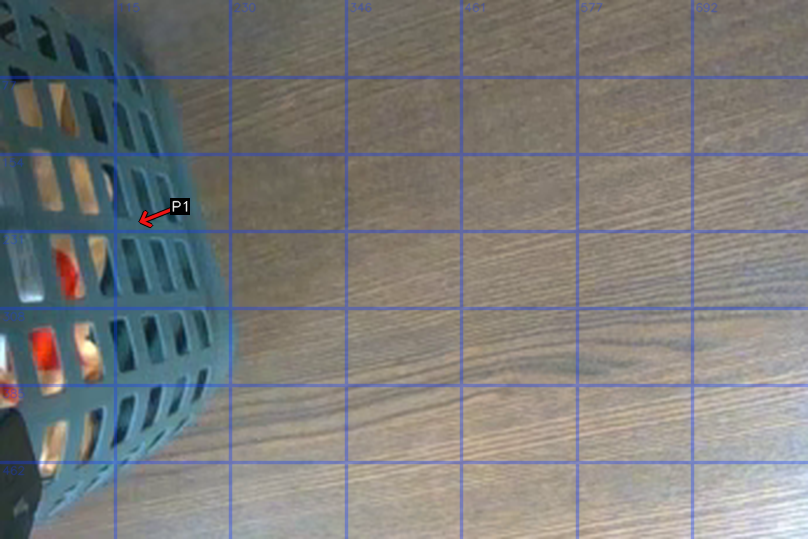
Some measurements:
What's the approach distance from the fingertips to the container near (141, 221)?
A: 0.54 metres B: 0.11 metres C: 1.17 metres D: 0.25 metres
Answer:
D
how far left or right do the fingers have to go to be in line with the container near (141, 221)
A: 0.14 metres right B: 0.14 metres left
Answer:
B
